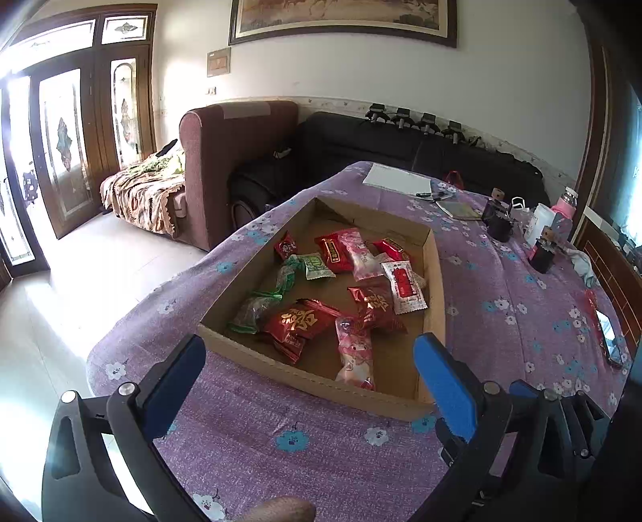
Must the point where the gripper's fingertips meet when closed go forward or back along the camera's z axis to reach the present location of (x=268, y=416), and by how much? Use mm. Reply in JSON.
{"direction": "forward", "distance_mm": 34}

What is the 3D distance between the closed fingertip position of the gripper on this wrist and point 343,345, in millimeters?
90

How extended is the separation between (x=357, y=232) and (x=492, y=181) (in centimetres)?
145.4

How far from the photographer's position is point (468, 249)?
38.4 cm

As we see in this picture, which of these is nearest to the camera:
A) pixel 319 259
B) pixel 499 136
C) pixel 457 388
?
pixel 457 388

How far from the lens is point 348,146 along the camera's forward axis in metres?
1.49

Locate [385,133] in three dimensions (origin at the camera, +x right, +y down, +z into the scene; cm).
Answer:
(49.4, -83.6, 138.5)

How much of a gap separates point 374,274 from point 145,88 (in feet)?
11.27

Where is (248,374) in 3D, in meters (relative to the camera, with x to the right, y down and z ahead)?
(-0.052, 0.095, 0.192)

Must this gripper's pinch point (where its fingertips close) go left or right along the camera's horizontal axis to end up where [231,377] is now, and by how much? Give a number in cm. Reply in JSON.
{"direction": "left", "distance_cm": 6.6}

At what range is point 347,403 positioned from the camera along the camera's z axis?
17.3 centimetres

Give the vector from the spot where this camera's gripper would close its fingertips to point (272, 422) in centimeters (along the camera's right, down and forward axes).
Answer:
(-2.8, 8.8, 3.1)

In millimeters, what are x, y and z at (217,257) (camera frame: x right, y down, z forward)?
(-120, -7, 309)

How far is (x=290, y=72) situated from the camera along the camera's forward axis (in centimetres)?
155.9

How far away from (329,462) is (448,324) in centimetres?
20.5

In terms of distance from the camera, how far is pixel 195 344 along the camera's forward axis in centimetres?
9.4

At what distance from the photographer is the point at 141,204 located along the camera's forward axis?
5.057 ft

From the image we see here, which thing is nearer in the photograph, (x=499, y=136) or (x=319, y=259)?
(x=319, y=259)

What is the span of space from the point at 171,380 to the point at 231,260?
24.3 cm

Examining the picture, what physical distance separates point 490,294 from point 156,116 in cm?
357.1

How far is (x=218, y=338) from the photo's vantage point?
0.18m

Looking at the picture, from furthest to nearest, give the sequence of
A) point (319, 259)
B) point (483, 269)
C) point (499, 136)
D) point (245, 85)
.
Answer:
point (245, 85) → point (499, 136) → point (483, 269) → point (319, 259)

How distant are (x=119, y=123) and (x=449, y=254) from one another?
3.33 meters

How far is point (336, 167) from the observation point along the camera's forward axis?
155.9cm

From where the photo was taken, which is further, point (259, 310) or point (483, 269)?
point (483, 269)

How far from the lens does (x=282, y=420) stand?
0.16 meters

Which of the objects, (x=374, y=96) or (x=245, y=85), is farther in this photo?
(x=245, y=85)
